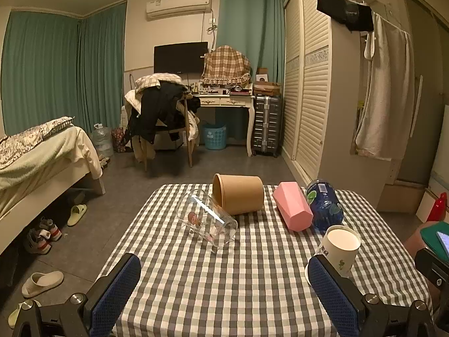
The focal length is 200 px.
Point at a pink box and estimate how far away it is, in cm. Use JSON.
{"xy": [291, 201], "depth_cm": 37.5}
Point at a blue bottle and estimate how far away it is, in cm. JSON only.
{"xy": [322, 198], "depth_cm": 36.4}
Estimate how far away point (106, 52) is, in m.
2.224
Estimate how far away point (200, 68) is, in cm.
224.0
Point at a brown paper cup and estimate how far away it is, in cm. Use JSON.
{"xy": [239, 194], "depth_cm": 38.2}
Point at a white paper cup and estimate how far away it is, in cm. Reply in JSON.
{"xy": [340, 242], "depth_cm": 23.0}
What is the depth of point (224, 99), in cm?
207.1
